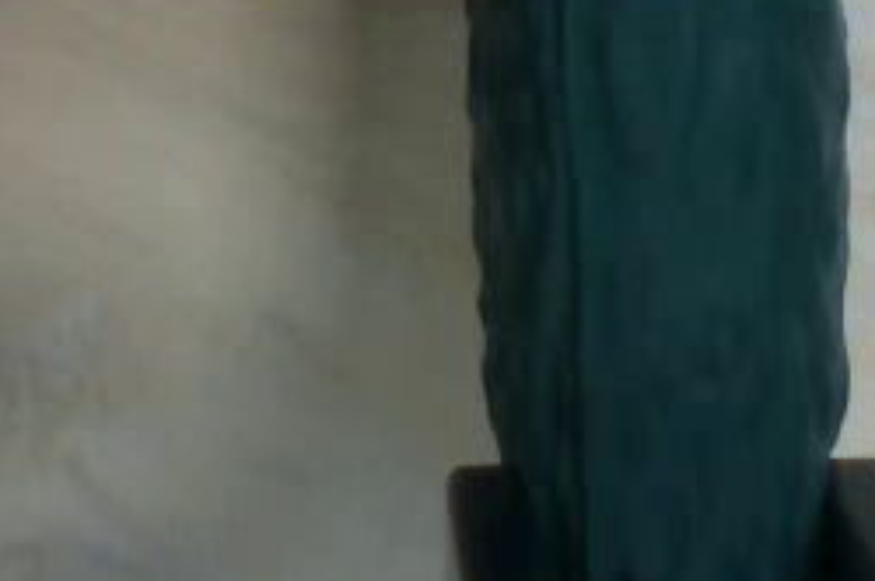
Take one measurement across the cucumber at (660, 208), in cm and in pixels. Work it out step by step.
True size ~ 3.3 cm
Opposite edges: (475, 215), (849, 201)
Size in the image = sqrt((849 - 475)**2 + (215 - 201)**2) = 374 px
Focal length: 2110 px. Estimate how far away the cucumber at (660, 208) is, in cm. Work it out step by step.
Depth = focal length * true size / size in the image = 2110 * 3.3 / 374 = 18.6 cm
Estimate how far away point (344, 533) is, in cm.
25.6
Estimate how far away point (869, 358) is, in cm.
25.9
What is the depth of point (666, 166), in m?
0.18
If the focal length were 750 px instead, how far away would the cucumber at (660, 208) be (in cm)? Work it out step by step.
Depth = focal length * true size / size in the image = 750 * 3.3 / 374 = 6.6 cm
